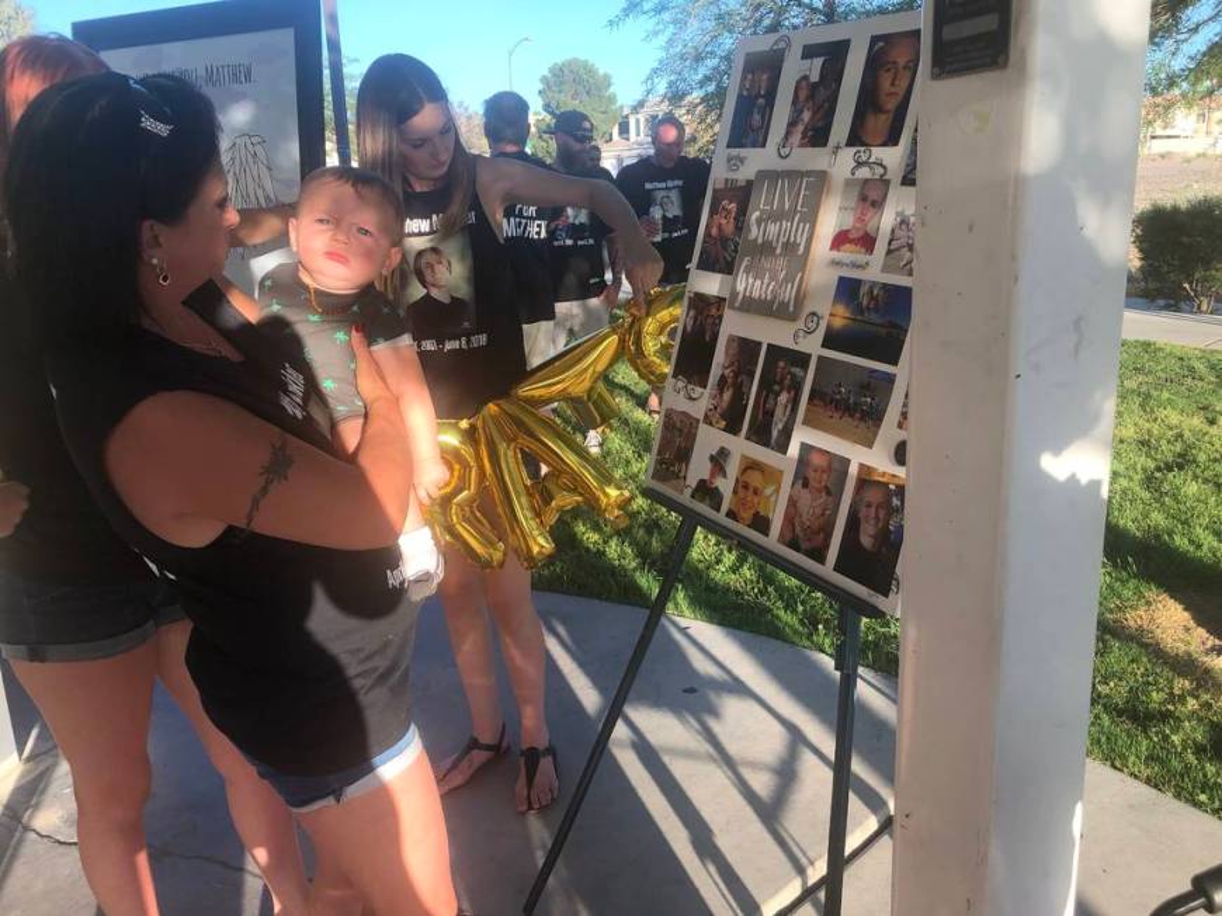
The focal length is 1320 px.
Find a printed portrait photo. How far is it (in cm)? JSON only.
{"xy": [872, 531], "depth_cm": 190.4}
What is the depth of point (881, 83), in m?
1.86
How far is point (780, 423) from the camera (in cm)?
203.0
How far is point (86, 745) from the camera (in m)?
2.12
